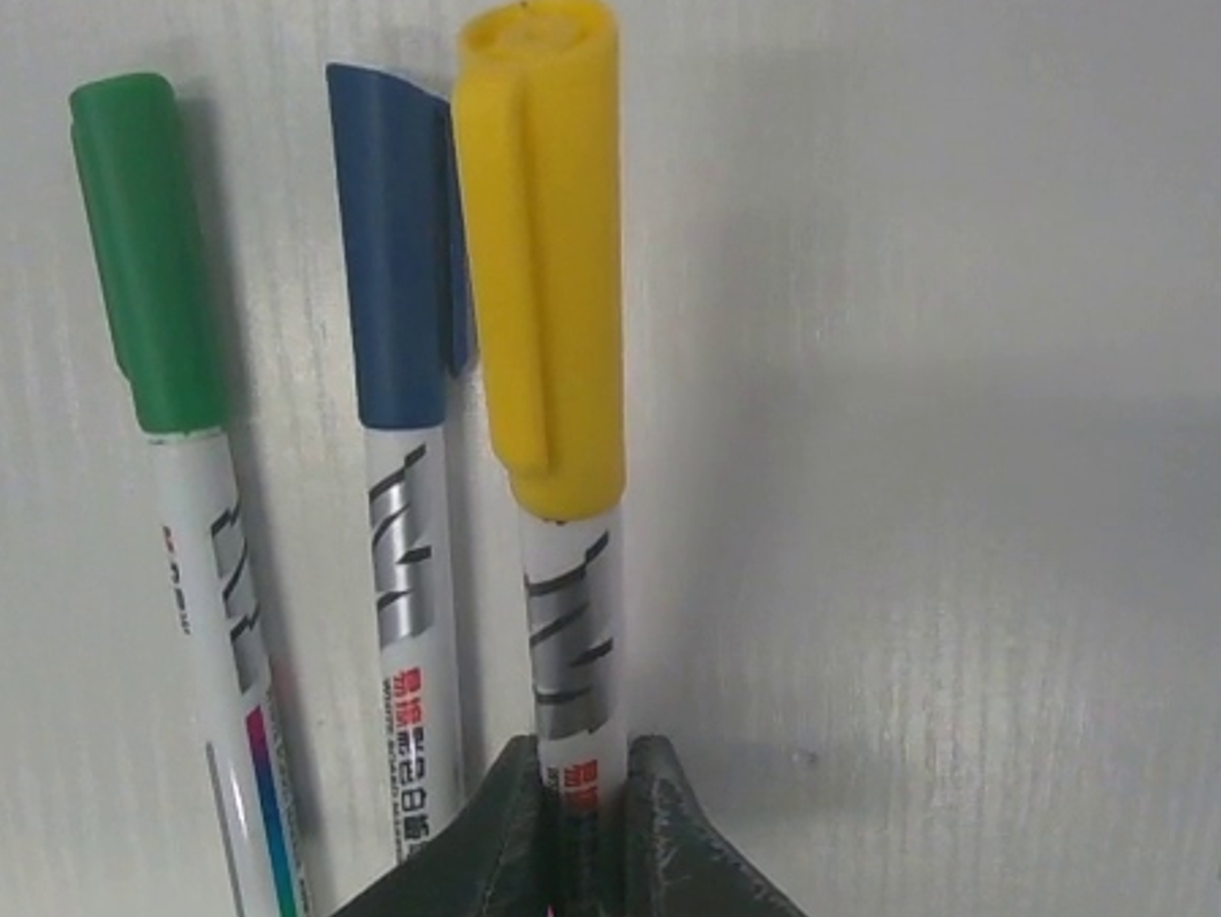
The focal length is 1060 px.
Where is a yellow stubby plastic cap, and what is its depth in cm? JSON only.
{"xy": [535, 93], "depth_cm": 7.2}
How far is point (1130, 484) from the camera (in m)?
0.133
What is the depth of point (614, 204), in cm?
8.2
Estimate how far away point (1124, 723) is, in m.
0.142
